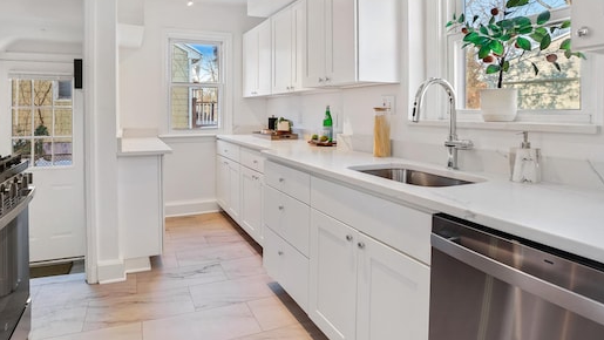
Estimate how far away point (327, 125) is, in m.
3.117
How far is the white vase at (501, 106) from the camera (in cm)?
164.8
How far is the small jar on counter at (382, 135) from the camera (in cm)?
223.6
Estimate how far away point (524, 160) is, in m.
1.438
